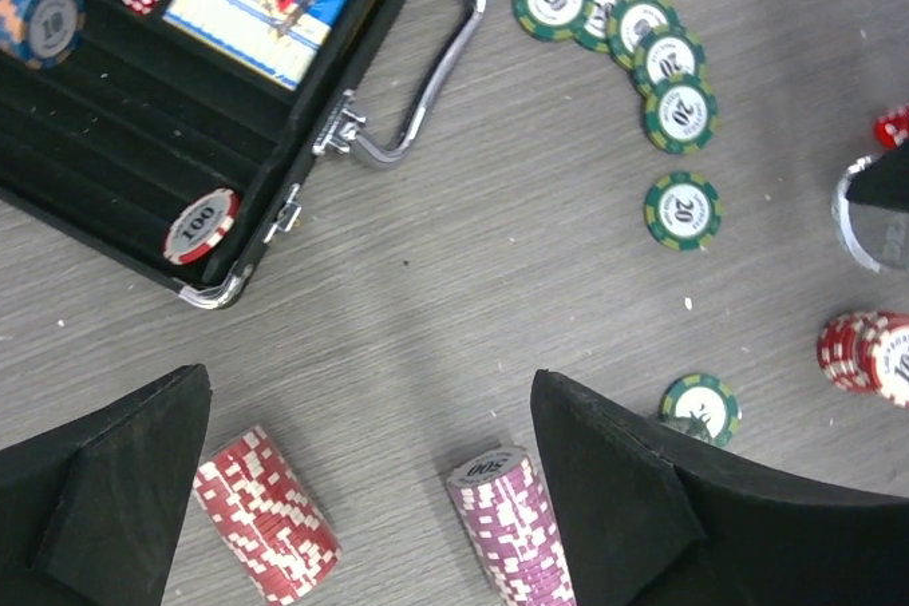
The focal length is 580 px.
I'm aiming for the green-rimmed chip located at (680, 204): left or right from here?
right
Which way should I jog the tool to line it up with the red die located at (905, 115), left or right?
right
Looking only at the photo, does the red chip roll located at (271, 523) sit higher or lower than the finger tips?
lower
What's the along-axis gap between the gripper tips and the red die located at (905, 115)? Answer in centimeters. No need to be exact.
18 centimeters
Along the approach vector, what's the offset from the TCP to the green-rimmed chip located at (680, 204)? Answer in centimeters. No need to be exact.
15 centimeters
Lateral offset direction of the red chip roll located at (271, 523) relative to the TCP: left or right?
left
